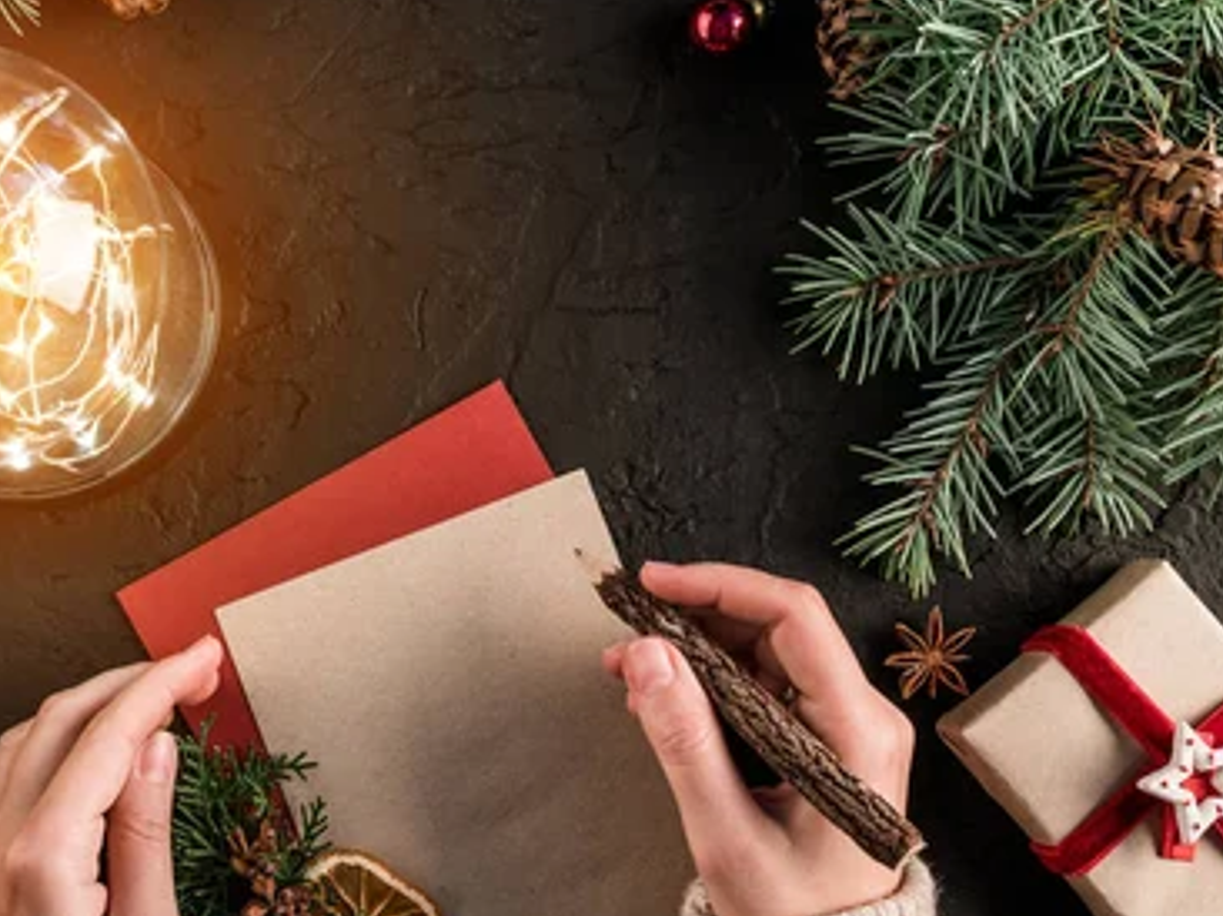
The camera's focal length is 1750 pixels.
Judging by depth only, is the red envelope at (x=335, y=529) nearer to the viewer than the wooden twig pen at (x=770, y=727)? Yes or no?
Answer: No
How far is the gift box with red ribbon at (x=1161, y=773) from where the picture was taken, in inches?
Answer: 25.7
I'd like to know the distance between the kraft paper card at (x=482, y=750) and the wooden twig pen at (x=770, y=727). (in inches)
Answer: 5.3
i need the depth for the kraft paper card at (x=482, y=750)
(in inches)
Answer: 27.5
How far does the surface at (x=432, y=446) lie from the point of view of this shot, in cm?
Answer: 70.4
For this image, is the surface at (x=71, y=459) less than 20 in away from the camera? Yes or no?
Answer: No
